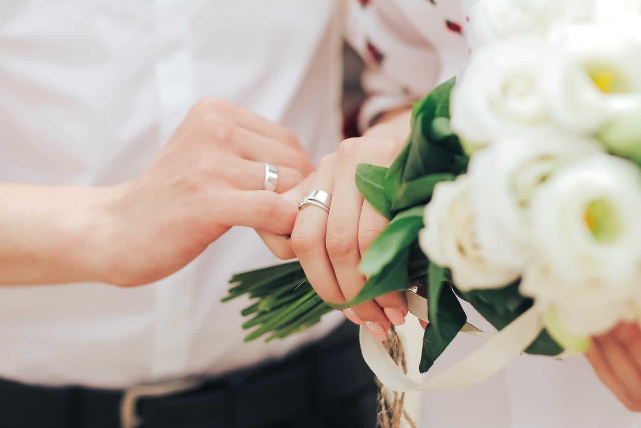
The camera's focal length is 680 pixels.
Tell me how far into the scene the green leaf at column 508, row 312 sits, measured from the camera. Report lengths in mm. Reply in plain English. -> The depth of the green leaf at column 508, row 312 is 410 mm.
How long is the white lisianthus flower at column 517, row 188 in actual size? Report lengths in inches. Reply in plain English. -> Measured end to end, the white lisianthus flower at column 517, row 188 is approximately 2.5 in.
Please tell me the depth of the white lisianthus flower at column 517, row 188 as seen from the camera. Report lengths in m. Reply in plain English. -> The camera sees the white lisianthus flower at column 517, row 188 at a depth of 0.331 m.
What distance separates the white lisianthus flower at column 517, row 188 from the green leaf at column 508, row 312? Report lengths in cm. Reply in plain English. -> A string stretched from the white lisianthus flower at column 517, row 188 to the green leaf at column 508, row 312 would measure 10.8 cm.
